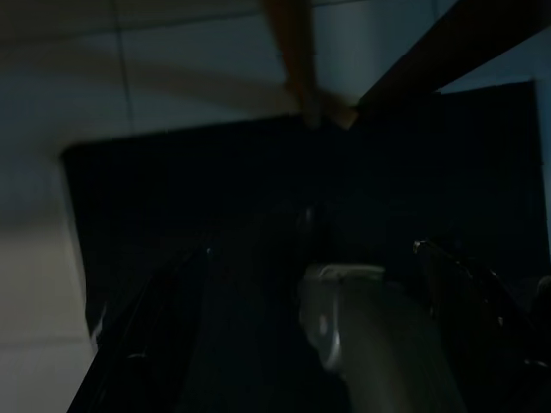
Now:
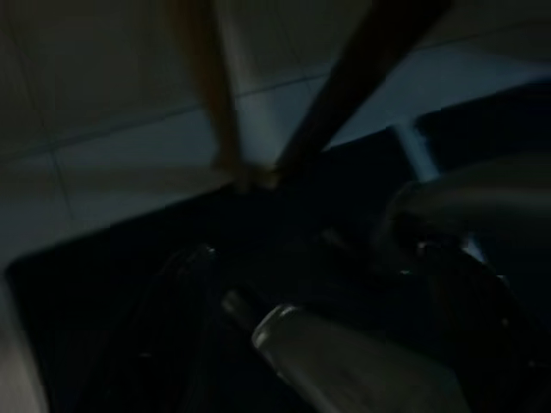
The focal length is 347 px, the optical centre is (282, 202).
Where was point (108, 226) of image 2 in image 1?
[161, 131]
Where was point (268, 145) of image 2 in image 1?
[358, 73]
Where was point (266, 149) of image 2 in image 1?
[355, 78]
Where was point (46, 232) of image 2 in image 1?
[102, 123]
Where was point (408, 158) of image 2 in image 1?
[537, 129]
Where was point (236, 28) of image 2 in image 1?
out of view
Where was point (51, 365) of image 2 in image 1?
[93, 252]
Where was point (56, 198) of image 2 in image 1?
[116, 88]
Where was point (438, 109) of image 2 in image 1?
out of view
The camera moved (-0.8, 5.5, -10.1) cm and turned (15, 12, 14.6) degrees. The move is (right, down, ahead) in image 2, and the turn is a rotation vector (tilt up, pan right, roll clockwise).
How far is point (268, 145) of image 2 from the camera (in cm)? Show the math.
Match in image 1: (358, 73)
Lens distortion: small
Corrected for the turn = (358, 73) rotated by (-15, -12, -14.6) degrees = (261, 165)
Parallax in y = 165 - 145 = 20 px
Pixels from centre = 165 - 202 = -37 px
Depth = (focal length * move down - pixels from centre * move ahead) / parallax = (347 * 5.5 - (-37) * (-10.1)) / 20 = (1908.5 - 373.7) / 20 = 1534.8 / 20 = 76.7 cm
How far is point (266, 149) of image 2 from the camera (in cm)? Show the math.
Match in image 1: (355, 78)
Lens distortion: small
Corrected for the turn = (355, 78) rotated by (-15, -12, -14.6) degrees = (260, 170)
Parallax in y = 170 - 149 = 21 px
Pixels from centre = 170 - 202 = -32 px
Depth = (focal length * move down - pixels from centre * move ahead) / parallax = (347 * 5.5 - (-32) * (-10.1)) / 21 = (1908.5 - 323.2) / 21 = 1585.3 / 21 = 75.5 cm
